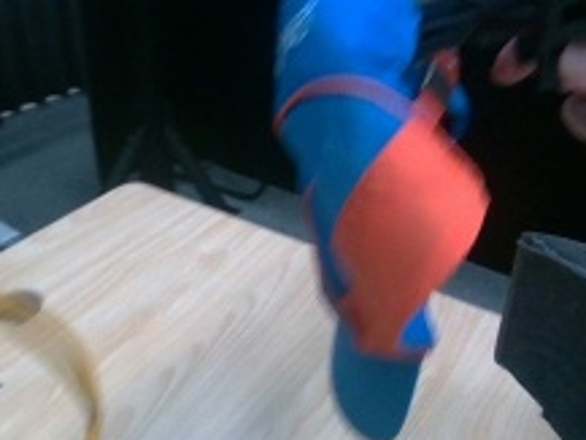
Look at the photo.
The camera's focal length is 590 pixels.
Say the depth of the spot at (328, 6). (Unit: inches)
Around 9.0 inches.
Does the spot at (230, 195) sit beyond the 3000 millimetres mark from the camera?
no
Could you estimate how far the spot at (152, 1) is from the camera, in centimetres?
Estimated at 138.9 centimetres.
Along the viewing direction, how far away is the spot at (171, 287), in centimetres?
Roughly 55.1 centimetres.
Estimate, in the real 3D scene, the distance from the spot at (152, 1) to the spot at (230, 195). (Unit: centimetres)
The distance is about 70.0 centimetres.
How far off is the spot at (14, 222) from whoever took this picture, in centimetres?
About 171.7 centimetres.
